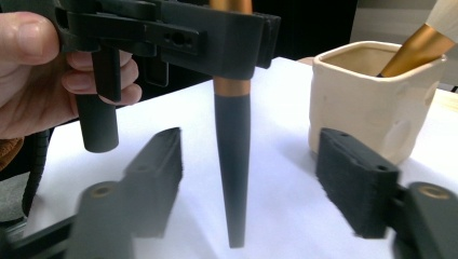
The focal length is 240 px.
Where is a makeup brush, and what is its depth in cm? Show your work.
Position in the image: (433, 40)
Opposite edges: (413, 34), (440, 56)
Span in the image = √((440 − 413)² + (56 − 34)²) = 35 px
Real span ≈ 2.6 cm
Depth = focal length × real span / span in the image = 240 × 2.6 / 35 = 17.8 cm
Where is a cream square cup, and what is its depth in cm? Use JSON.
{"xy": [374, 107], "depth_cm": 17.6}
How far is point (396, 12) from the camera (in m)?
1.205
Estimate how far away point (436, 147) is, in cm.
24.9
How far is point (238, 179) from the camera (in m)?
0.122
